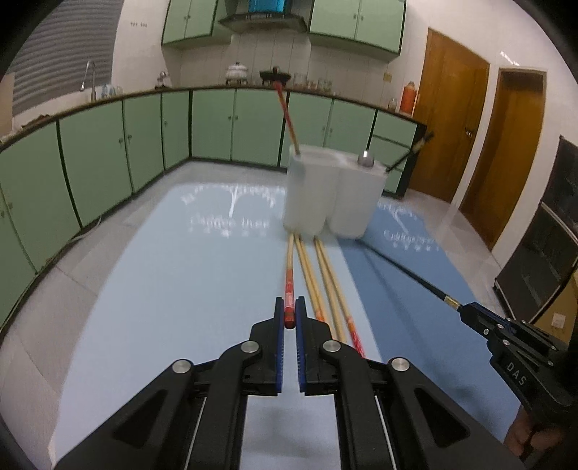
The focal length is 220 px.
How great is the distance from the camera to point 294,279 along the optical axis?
0.273 metres

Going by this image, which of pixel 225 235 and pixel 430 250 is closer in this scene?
pixel 225 235

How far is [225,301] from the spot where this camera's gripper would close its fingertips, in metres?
0.126

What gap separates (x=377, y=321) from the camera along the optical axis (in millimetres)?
236

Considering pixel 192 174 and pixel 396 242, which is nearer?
pixel 396 242

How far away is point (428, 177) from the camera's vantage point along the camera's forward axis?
7.063ft

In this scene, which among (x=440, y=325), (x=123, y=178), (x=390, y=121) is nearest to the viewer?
(x=440, y=325)

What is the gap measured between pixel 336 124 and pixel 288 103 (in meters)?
0.438

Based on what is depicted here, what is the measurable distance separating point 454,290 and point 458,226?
6.741ft

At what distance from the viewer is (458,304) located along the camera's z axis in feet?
0.529

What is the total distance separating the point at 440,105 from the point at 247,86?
6.547 feet

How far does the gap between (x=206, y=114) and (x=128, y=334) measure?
2.088 metres

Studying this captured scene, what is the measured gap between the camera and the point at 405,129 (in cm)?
147.4

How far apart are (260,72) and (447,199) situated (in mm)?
2575

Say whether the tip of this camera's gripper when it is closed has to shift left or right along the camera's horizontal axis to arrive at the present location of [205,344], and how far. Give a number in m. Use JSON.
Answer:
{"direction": "left", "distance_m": 0.080}

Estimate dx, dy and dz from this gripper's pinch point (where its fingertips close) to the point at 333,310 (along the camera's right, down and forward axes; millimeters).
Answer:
(50, 37, 108)

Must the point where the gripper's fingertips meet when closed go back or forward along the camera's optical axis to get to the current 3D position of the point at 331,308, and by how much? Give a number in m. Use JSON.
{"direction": "forward", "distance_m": 0.114}

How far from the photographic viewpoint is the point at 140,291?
21.8 cm

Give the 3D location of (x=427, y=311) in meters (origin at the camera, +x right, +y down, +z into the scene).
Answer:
(0.190, 0.091, 0.253)

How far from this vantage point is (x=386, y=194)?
1874mm

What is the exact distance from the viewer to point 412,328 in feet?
0.756

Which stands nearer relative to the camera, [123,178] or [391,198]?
[123,178]

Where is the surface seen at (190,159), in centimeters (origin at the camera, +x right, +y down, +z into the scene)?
(-101.8, -89.8, 201.0)

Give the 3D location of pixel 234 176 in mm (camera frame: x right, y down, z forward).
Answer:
(-456, -580, 1762)

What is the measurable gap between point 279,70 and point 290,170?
1.976m

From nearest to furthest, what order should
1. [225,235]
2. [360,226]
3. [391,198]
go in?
[225,235]
[360,226]
[391,198]

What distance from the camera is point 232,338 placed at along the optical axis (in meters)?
0.199
